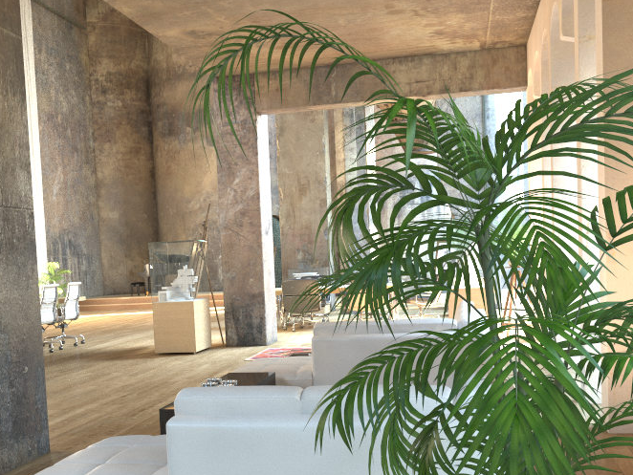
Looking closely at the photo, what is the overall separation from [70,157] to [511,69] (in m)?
16.9

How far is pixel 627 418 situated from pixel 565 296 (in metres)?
3.70

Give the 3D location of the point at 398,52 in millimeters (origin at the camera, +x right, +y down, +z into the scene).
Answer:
(1050, -2396, 11375)

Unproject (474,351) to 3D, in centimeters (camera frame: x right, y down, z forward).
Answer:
(33, 24, 176)

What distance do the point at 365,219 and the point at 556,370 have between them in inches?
717

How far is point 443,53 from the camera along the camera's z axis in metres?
11.6

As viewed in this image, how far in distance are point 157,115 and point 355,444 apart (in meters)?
25.3

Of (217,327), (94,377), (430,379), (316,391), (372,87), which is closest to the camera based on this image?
(316,391)

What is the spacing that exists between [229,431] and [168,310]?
27.2ft

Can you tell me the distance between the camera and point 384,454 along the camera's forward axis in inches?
87.4

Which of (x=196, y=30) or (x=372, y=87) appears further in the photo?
(x=372, y=87)

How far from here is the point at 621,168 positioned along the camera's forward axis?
553 cm

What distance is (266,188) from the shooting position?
1243 centimetres

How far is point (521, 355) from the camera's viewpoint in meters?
1.73

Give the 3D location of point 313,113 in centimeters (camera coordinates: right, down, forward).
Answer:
(-9, -272, 1899)

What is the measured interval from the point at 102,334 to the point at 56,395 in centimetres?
726

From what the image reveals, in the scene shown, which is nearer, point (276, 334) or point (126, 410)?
point (126, 410)

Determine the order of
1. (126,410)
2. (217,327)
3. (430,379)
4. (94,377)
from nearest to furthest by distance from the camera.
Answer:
(430,379) < (126,410) < (94,377) < (217,327)

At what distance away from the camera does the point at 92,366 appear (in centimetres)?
1028

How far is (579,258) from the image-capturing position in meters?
1.78

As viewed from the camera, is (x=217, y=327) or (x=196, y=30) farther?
(x=217, y=327)

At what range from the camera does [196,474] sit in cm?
317

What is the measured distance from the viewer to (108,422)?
254 inches
